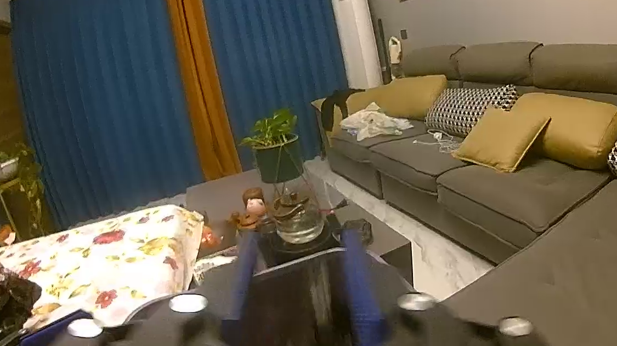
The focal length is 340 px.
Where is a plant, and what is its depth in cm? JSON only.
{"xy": [271, 132], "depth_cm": 136.9}
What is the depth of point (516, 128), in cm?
129.8
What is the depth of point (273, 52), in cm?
311.1
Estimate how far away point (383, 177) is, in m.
1.984
